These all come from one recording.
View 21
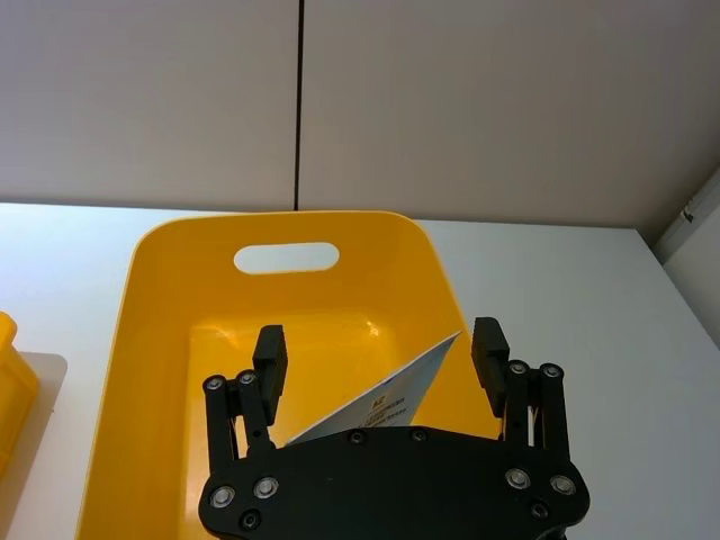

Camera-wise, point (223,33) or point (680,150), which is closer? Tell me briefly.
The nearer one is point (223,33).
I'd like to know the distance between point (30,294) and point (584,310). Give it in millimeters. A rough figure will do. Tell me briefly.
About 520 millimetres.
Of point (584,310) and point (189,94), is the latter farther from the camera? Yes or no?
No
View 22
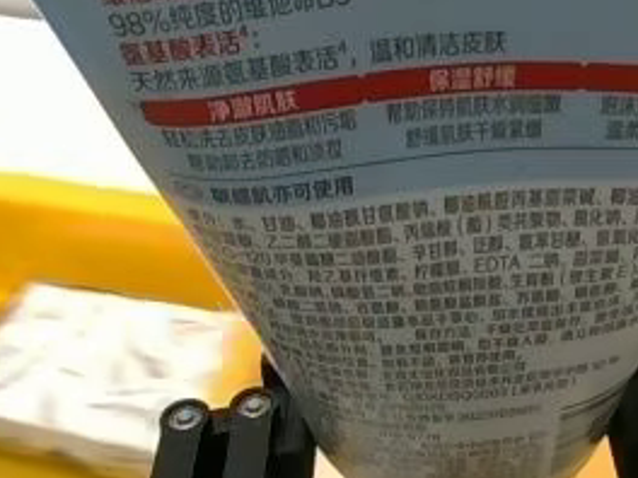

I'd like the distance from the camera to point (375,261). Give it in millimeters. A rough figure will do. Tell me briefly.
101 millimetres, roughly.
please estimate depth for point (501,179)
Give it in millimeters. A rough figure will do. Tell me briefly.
Around 90 millimetres.
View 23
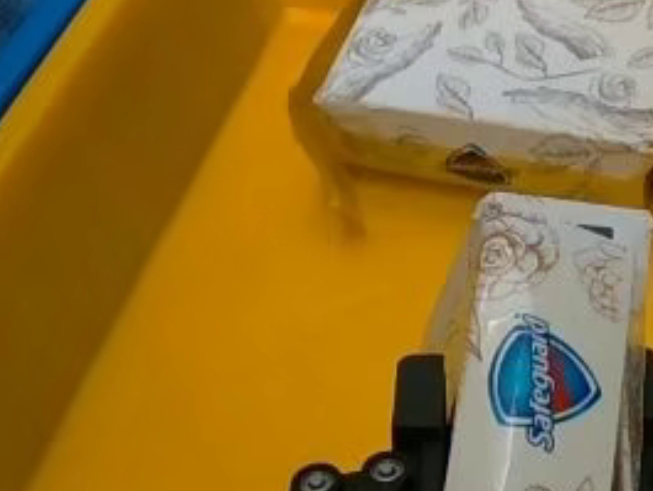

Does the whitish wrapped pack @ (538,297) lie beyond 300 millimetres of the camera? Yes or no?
No
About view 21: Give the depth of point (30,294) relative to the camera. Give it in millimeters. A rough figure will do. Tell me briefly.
Point (30,294) sits about 373 millimetres away.
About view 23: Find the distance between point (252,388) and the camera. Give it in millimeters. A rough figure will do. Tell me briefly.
273 millimetres, roughly.
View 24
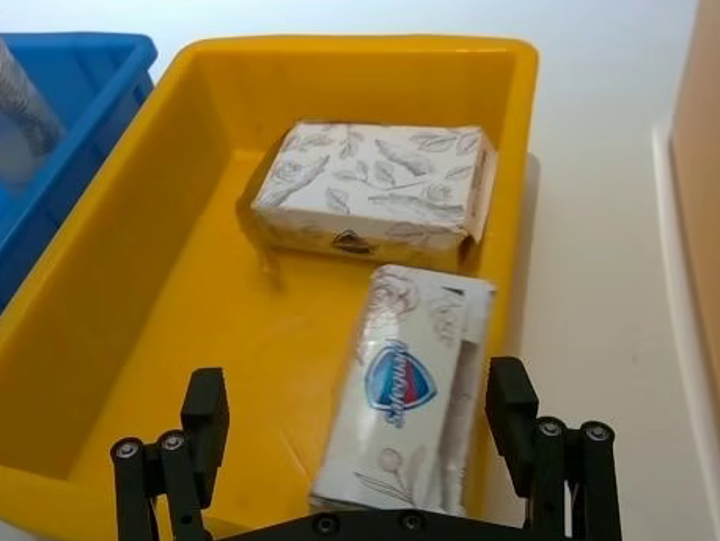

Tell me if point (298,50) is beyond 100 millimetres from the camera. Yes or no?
Yes
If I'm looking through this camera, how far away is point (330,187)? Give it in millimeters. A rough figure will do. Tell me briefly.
Around 288 millimetres.
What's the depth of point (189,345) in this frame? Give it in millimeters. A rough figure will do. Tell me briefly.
It's roughly 287 millimetres from the lens.
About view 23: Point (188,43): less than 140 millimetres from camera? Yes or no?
No
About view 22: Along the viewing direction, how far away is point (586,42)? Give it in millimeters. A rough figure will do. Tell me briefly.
Roughly 76 millimetres.
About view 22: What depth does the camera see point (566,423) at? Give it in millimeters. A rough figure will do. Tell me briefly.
It's 136 millimetres away.
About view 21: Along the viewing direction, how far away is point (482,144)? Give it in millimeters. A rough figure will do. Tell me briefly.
Estimated at 451 millimetres.
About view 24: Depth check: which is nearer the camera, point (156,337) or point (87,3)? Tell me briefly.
That would be point (156,337).
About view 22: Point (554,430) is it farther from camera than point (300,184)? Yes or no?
Yes
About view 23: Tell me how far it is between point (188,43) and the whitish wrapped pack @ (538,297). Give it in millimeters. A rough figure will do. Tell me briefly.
That's roughly 191 millimetres.
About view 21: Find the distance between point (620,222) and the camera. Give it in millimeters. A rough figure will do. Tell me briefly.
It's about 552 millimetres away.
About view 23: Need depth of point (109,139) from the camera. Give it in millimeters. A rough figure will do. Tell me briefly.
About 279 millimetres.
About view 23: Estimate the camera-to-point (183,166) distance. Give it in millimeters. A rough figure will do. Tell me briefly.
Its depth is about 311 millimetres.
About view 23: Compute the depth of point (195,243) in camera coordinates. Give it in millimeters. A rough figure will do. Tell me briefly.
That's 306 millimetres.
